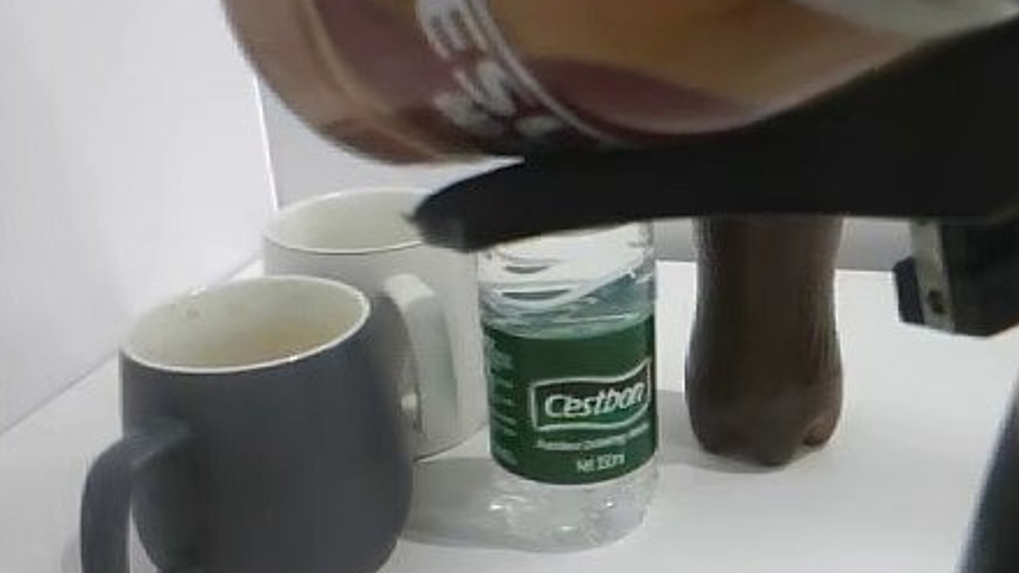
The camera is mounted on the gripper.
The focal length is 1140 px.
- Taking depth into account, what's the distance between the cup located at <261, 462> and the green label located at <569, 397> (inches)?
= 3.8
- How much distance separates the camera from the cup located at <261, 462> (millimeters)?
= 337
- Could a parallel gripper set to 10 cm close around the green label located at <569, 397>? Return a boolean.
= true
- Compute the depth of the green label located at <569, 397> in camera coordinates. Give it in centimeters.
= 36.1
